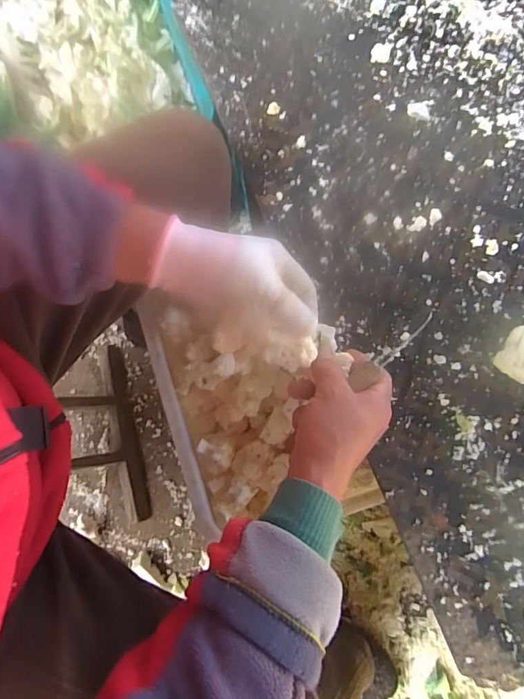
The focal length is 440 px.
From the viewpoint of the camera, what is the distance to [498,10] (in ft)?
1.691

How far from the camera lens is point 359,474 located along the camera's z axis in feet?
1.622

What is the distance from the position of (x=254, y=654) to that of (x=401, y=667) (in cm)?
60.7

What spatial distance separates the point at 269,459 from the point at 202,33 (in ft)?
1.697

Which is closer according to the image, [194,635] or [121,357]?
[194,635]

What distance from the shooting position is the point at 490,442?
410 millimetres

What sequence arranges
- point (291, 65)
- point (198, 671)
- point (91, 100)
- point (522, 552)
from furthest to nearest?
point (91, 100), point (291, 65), point (522, 552), point (198, 671)

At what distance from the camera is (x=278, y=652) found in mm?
248

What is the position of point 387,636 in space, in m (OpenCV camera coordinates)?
(0.204, 0.465, 0.709)

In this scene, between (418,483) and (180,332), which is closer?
(418,483)

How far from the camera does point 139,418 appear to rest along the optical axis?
0.808 meters

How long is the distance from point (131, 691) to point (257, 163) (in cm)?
47.0

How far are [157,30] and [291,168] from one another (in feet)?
1.486

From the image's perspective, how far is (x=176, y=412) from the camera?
526mm

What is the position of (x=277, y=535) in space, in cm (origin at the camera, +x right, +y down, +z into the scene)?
(1.0, 11.7, 27.8)

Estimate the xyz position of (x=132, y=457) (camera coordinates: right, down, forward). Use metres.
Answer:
(-0.230, 0.193, 0.794)

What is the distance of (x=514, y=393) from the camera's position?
41.5 centimetres

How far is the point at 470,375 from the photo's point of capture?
0.421m

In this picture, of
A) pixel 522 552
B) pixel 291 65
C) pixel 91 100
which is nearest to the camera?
pixel 522 552

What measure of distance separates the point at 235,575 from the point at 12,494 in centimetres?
13.6

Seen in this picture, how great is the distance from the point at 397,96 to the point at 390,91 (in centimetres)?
1.1

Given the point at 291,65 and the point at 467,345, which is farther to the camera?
the point at 291,65

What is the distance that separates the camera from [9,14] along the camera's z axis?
2.221 feet
